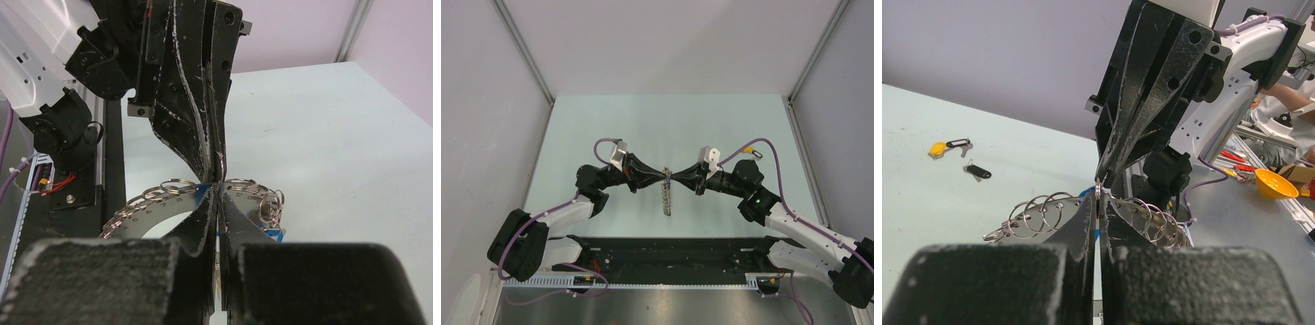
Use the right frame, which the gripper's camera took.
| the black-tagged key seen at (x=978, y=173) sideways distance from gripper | Left: 234 mm. |
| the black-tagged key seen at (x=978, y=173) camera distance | 512 mm. |
